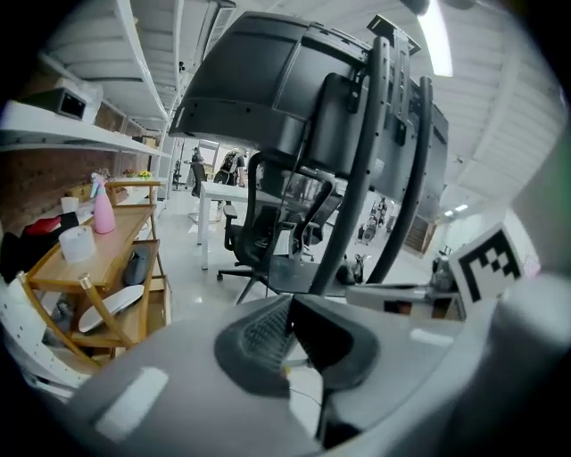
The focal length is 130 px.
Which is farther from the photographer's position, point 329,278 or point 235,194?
point 235,194

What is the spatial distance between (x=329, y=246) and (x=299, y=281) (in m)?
0.203

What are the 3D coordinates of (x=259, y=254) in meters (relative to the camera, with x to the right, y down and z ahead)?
(-0.163, 0.158, 0.762)

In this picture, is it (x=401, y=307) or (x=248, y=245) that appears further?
(x=248, y=245)

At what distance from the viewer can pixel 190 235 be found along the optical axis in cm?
148.6

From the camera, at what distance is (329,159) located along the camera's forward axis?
1.023 feet

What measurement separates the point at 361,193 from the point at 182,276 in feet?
4.293

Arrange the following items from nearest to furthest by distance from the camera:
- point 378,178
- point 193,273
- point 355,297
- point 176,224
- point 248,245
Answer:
point 355,297 < point 378,178 < point 248,245 < point 193,273 < point 176,224

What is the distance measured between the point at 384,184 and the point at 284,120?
0.340m

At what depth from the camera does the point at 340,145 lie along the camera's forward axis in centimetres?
30.4

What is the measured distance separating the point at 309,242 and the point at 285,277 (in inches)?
35.98

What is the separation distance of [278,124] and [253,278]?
914mm

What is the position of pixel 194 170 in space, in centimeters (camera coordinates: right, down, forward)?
(-138.3, -86.5, 170.0)

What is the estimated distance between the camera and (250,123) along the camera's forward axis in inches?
10.65

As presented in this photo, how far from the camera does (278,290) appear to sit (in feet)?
1.247

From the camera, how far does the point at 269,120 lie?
27.4 centimetres

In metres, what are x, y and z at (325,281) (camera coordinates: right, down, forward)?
(0.098, 0.140, 0.328)

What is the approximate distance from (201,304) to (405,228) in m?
1.169

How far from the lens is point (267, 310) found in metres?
0.077

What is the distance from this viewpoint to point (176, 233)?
4.649 ft

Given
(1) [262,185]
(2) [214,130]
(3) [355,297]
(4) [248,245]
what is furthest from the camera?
(4) [248,245]

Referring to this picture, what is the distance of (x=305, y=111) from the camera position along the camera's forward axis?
0.291m

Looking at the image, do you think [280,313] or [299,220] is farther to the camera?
[299,220]
